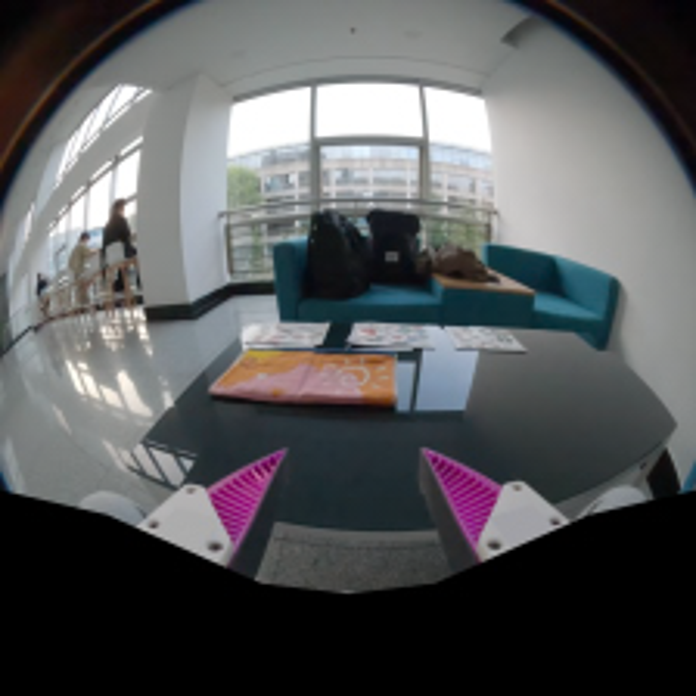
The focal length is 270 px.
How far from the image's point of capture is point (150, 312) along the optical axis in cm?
252.6

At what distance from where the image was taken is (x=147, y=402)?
123.8 centimetres

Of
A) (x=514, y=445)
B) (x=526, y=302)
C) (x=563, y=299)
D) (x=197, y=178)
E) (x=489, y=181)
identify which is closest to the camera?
(x=514, y=445)

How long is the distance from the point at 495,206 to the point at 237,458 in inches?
128.28

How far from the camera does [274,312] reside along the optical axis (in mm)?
2565

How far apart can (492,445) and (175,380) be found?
1.72 meters

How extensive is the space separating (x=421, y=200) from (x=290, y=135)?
172.8cm

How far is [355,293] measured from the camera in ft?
3.83

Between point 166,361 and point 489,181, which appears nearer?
point 166,361

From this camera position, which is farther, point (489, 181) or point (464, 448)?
point (489, 181)

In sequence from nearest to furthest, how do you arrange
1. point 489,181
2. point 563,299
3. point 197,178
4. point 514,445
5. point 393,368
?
point 514,445, point 393,368, point 563,299, point 197,178, point 489,181

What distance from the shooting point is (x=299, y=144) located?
2458 mm

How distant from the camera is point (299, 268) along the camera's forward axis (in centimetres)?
110.6

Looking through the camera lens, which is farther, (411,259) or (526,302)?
(411,259)

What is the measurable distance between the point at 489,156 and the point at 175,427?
353.5 centimetres

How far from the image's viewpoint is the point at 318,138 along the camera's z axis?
7.926 ft

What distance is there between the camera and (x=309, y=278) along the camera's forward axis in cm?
115.6

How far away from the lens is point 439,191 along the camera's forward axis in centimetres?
253.0

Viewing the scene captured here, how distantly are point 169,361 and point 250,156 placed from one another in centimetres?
257.5

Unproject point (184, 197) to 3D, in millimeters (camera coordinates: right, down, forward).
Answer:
(-1646, -1507, 2039)

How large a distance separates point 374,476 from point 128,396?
1.74 metres

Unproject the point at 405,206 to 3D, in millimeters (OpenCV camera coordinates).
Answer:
(620, -1534, 2647)

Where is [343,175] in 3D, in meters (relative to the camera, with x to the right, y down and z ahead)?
(-0.059, -1.931, 2.624)
